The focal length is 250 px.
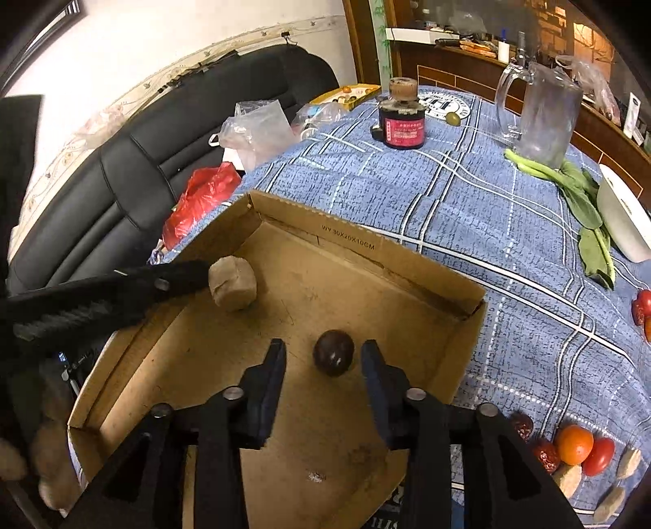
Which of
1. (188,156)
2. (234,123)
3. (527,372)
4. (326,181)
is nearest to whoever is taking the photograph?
(527,372)

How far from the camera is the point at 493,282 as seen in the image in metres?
0.143

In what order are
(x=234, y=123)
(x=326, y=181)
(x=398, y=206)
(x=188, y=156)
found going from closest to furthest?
(x=398, y=206)
(x=326, y=181)
(x=234, y=123)
(x=188, y=156)

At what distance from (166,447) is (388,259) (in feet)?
0.495

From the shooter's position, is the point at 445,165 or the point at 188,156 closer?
the point at 445,165

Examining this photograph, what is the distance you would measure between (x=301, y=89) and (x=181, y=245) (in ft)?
3.188

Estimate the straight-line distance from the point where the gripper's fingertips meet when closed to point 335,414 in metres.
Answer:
0.045

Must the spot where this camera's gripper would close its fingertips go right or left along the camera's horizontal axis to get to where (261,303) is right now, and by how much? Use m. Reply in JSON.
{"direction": "left", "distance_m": 0.046}

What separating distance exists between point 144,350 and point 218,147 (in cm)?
84.2

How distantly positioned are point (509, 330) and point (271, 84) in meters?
1.086

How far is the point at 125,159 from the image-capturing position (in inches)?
23.50

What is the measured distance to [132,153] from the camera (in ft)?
1.982

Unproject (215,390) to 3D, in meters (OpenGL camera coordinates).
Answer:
(-0.074, -0.077, -0.151)

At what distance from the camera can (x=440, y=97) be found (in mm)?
330

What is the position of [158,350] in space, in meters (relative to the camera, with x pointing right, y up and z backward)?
(-0.139, -0.060, -0.174)

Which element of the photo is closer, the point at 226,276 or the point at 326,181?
the point at 226,276

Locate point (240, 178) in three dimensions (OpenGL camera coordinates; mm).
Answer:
(-223, 277, -615)

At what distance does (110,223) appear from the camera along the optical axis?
25.32 inches

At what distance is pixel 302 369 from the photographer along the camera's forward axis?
15.2cm

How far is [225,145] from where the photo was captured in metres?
0.551

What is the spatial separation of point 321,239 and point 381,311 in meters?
0.071

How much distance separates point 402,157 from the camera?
22.9cm

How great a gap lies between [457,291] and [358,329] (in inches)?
2.68

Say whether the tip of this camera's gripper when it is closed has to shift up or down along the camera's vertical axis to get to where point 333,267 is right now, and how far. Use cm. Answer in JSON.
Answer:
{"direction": "up", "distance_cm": 4.7}

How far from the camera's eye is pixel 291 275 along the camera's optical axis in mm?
191

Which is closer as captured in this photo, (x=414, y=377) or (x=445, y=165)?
(x=414, y=377)

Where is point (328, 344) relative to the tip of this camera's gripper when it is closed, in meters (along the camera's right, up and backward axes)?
(0.002, 0.000, -0.011)
